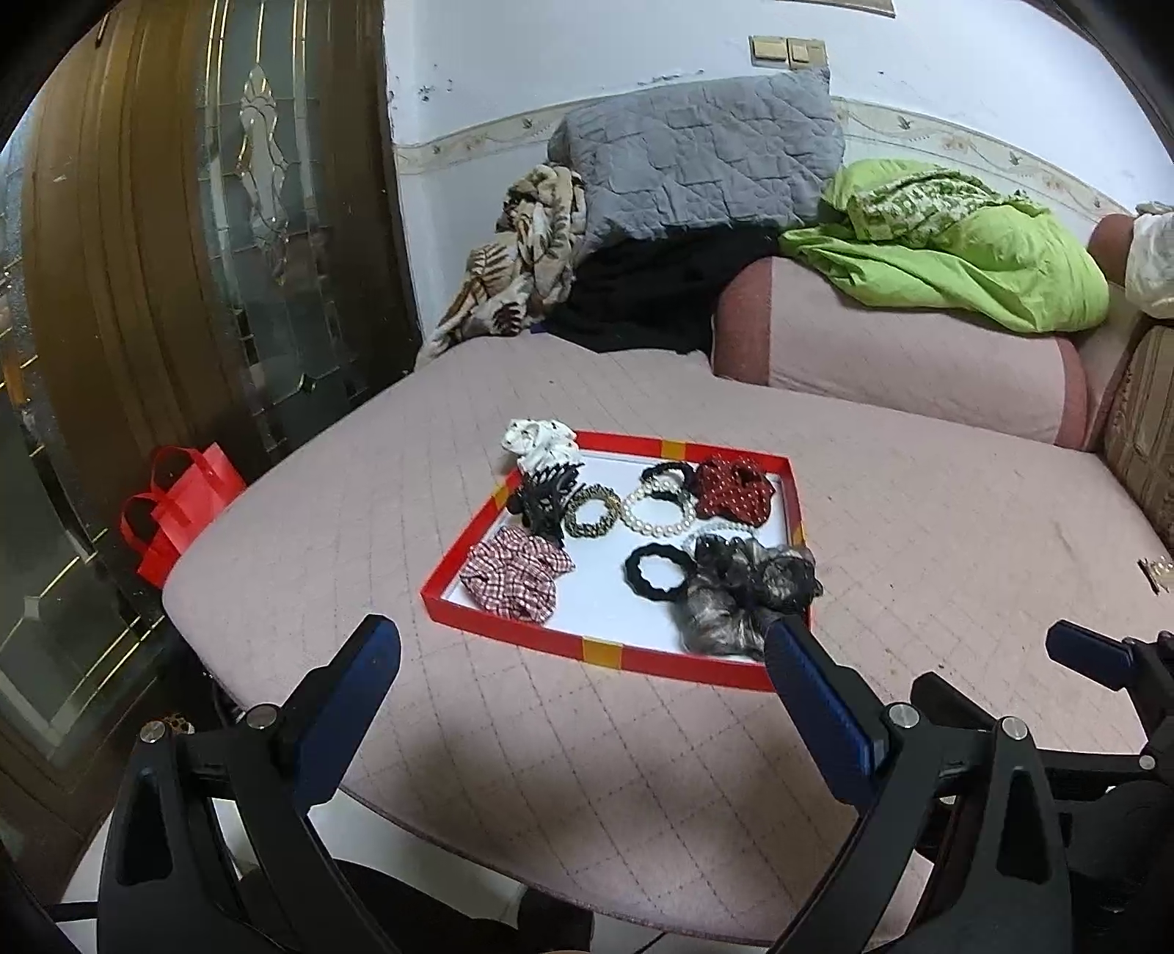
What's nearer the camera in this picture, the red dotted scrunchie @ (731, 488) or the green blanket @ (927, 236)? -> The red dotted scrunchie
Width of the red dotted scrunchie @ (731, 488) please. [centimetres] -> 7.0 cm
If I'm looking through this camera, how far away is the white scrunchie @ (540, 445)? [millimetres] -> 422 mm
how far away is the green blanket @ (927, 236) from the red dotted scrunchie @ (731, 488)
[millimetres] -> 644 mm
